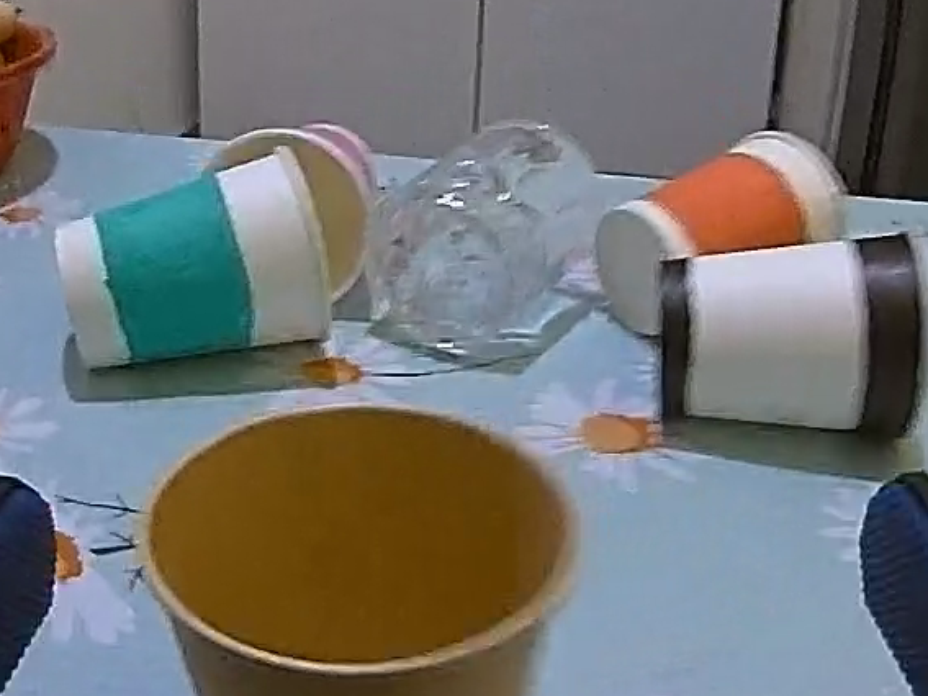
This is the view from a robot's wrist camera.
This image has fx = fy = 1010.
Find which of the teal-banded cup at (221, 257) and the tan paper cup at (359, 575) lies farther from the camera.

the teal-banded cup

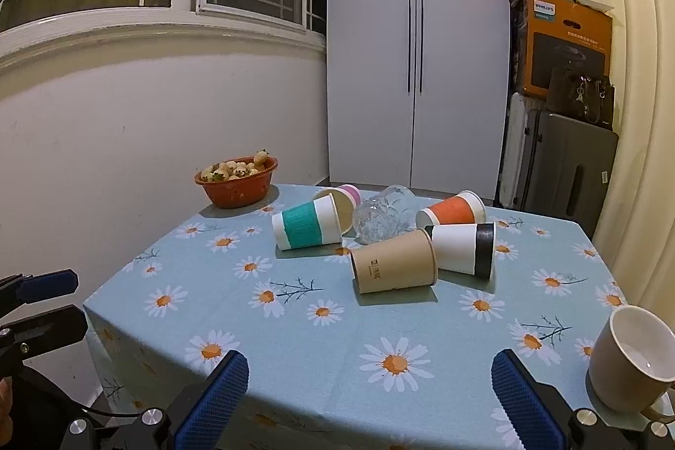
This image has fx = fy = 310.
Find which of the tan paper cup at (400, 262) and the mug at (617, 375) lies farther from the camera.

the tan paper cup

